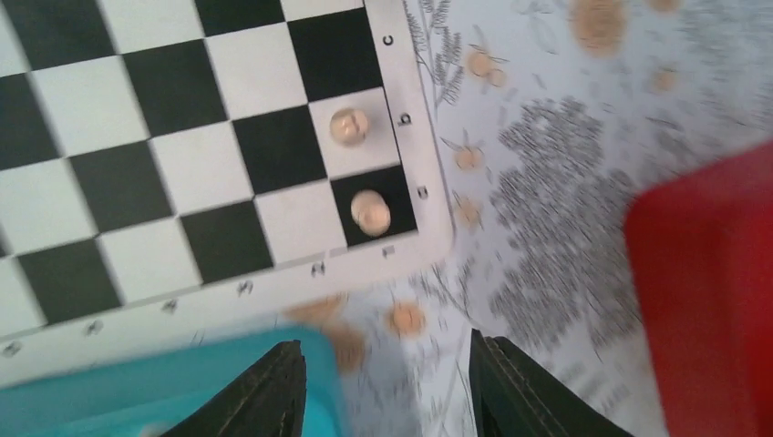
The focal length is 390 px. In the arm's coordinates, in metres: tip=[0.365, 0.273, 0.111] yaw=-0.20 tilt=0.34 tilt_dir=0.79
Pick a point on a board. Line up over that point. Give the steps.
Board: pixel (183, 181)
Where the gripper would land: (358, 254)
Gap right in the image ≈ -0.081 m
Gap up in the image ≈ 0.040 m
Image right, in the arm's axes = (cos(yaw), sin(yaw)) = (cos(-0.20), sin(-0.20)) = (0.980, -0.199)
Image up, in the arm's axes = (-sin(yaw), cos(yaw)) = (0.199, 0.980)
Move = gap right × image right + gap up × image up = -0.081 × (0.980, -0.199) + 0.040 × (0.199, 0.980) = (-0.071, 0.055) m
Goal = tip + move = (0.365, 0.273) + (-0.071, 0.055) = (0.294, 0.328) m
Length of the move = √((-0.071)² + 0.055²) = 0.090 m
Lined up already (within 0.02 m)? 0.090 ≥ 0.02, so no
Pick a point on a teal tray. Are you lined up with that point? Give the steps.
Teal tray: pixel (124, 396)
Where the gripper would land: (358, 254)
Gap right in the image ≈ -0.105 m
Gap up in the image ≈ -0.052 m
Image right, in the arm's axes = (cos(yaw), sin(yaw)) = (cos(-0.20), sin(-0.20)) = (0.980, -0.199)
Image up, in the arm's axes = (-sin(yaw), cos(yaw)) = (0.199, 0.980)
Move = gap right × image right + gap up × image up = -0.105 × (0.980, -0.199) + (-0.052) × (0.199, 0.980) = (-0.113, -0.030) m
Goal = tip + move = (0.365, 0.273) + (-0.113, -0.030) = (0.252, 0.243) m
Length of the move = √((-0.113)² + (-0.030)²) = 0.117 m
Lined up (within 0.02 m)? 0.117 ≥ 0.02, so no
